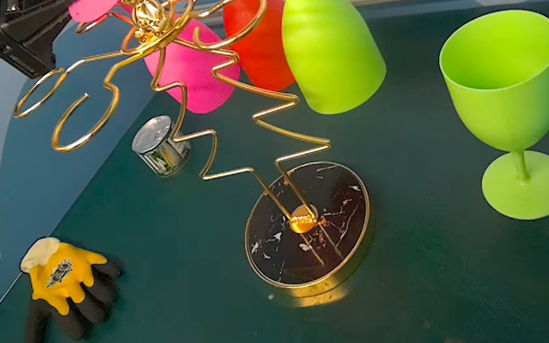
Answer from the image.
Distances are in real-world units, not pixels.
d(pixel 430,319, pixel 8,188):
74 centimeters
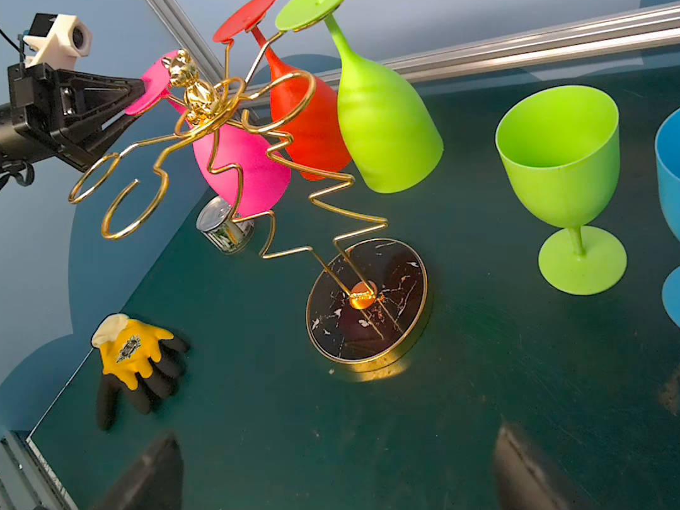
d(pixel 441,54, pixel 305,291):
38 centimeters
